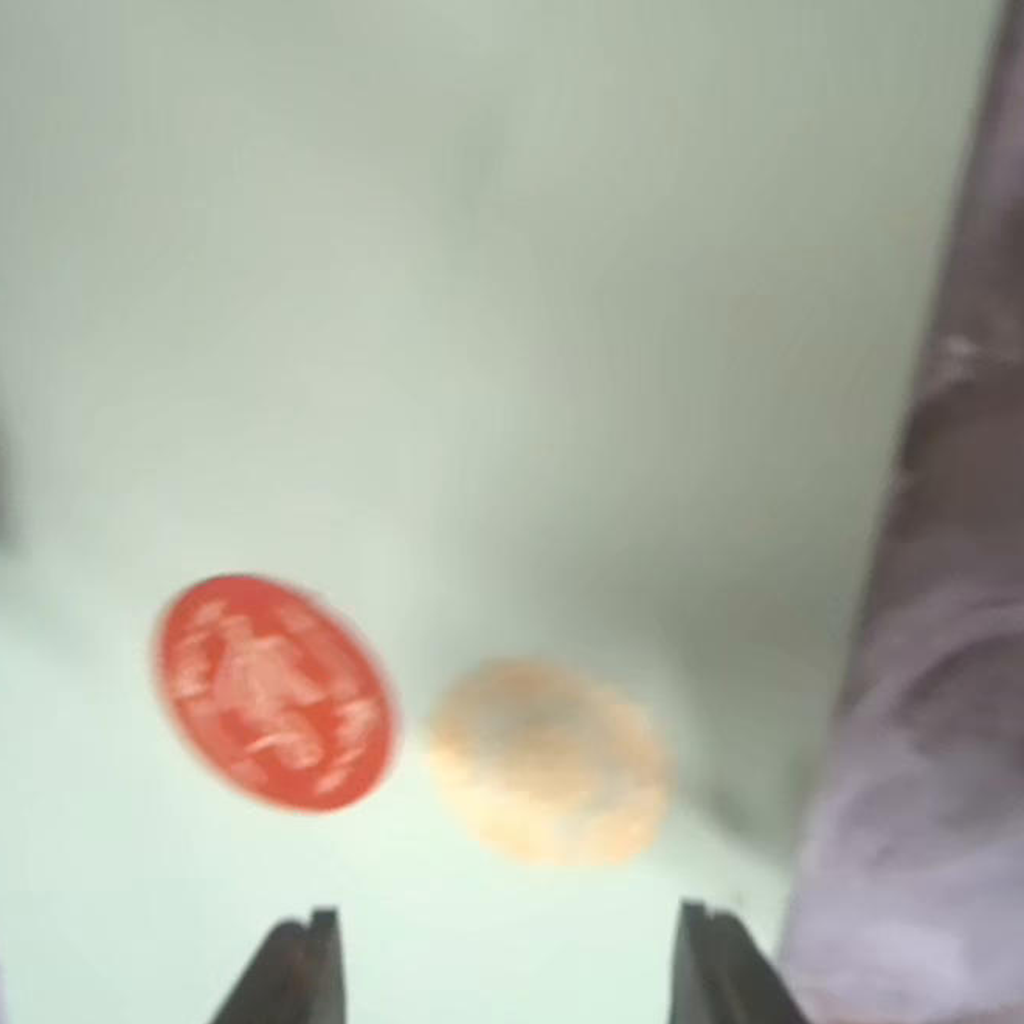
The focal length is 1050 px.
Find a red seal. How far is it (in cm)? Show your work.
Position in the image: (266, 669)
Edge pixels: (178, 596), (370, 788)
Span in pixels = √((370 − 178)² + (788 − 596)²) = 272 px
Physical span ≈ 3.1 cm
Distance from the camera = focal length × physical span ÷ span in pixels = 1050 × 3.1 ÷ 272 = 12.0 cm
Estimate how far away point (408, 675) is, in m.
0.12
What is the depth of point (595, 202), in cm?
8.9
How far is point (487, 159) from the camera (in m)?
0.09
